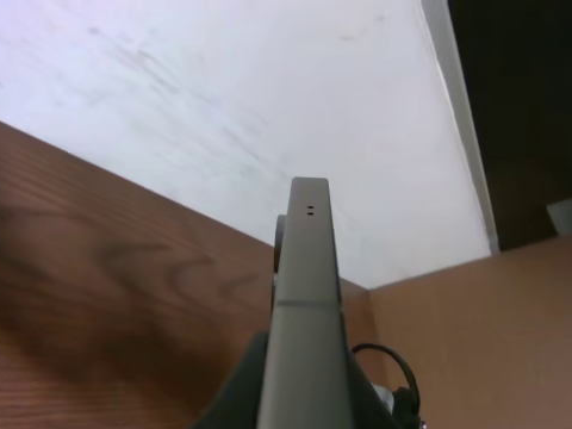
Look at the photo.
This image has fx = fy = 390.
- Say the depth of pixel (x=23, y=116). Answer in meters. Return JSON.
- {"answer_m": 0.353}
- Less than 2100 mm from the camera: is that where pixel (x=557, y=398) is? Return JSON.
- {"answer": true}
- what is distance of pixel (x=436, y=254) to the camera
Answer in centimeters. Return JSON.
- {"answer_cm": 94.1}
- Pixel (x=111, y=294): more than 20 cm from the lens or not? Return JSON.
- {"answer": true}
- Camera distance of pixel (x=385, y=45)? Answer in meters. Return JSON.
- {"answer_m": 0.333}
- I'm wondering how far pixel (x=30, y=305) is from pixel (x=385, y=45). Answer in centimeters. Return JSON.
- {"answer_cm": 37.1}
